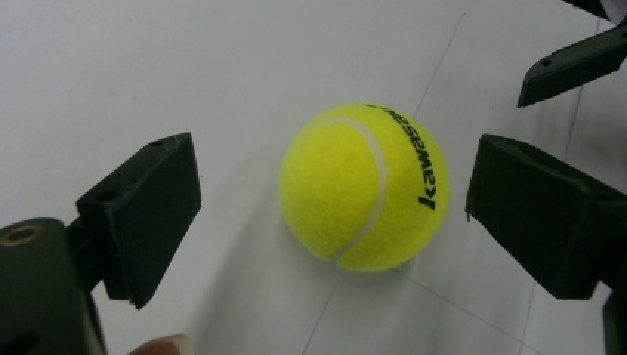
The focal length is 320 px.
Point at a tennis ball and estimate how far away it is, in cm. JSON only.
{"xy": [364, 178], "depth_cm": 10.5}
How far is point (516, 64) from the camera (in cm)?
22.1
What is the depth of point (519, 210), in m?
0.08
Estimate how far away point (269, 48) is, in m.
0.20
